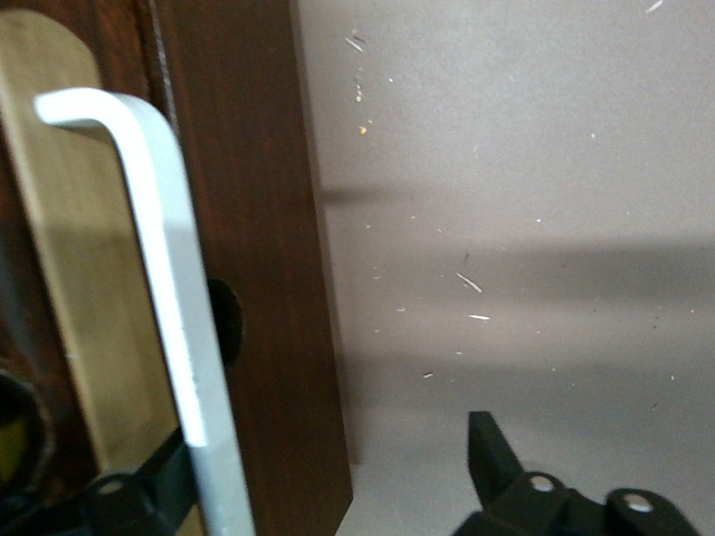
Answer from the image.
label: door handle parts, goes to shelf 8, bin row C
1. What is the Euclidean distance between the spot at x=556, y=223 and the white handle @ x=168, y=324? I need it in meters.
Approx. 0.19 m.
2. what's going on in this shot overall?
the left side is taken up by dark reddish-brown wood with a lighter tan strip and a white bent handle in front. the right side is a plain greyish surface with little shavings and crumbs on it. black gripper fingers poke in along the bottom edge.
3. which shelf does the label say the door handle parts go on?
they go on shelf 8.
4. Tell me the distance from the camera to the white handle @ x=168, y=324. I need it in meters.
Approx. 0.11 m.
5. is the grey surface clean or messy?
messy, with bits of debris
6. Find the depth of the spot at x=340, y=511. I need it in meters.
Approx. 0.28 m.
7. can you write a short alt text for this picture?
a white handle on a dark wooden piece, next to a grey surface scattered with small bits of debris.
